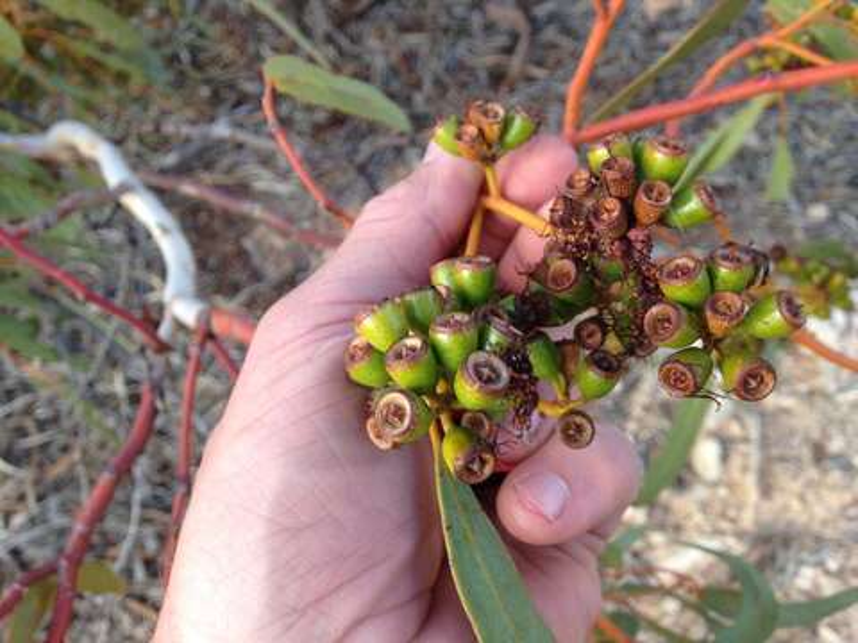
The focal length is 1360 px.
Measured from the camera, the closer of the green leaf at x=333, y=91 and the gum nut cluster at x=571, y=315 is the gum nut cluster.
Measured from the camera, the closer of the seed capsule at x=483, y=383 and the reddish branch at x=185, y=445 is the seed capsule.
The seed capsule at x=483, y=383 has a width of 1 centimeter.
